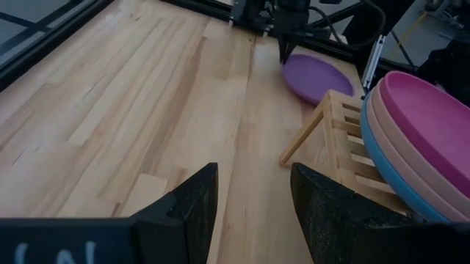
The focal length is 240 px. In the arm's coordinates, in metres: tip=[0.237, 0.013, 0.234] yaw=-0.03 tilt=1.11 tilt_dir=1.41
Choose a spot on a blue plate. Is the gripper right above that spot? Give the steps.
Blue plate: at (413, 200)
Going straight down, the gripper lands: below the picture
Error right in the picture ≈ 0.150 m
Error up in the picture ≈ 0.029 m
Picture right, in the arm's axes = (cos(yaw), sin(yaw)) = (cos(-0.03), sin(-0.03)) = (1.000, -0.030)
Picture up, in the arm's axes = (-sin(yaw), cos(yaw)) = (0.030, 1.000)
Move = error right × picture right + error up × picture up = 0.150 × (1.000, -0.030) + 0.029 × (0.030, 1.000) = (0.151, 0.025) m
Target = tip + move = (0.237, 0.013) + (0.151, 0.025) = (0.388, 0.038) m
Distance to move = √(0.151² + 0.025²) = 0.153 m
Lined up (within 0.02 m)? 0.153 ≥ 0.02, so no
